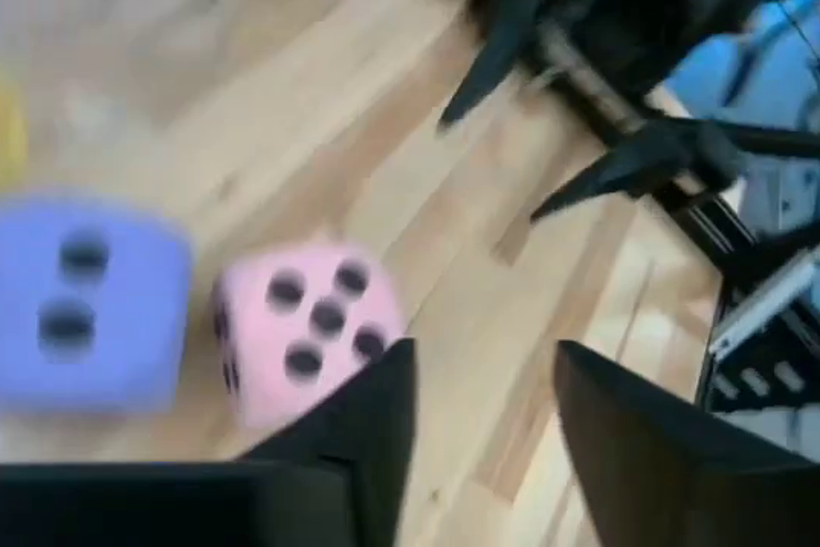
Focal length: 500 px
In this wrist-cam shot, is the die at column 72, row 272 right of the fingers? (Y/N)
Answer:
N.
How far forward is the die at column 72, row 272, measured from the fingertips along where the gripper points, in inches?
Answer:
3.2 in in the pointing direction.
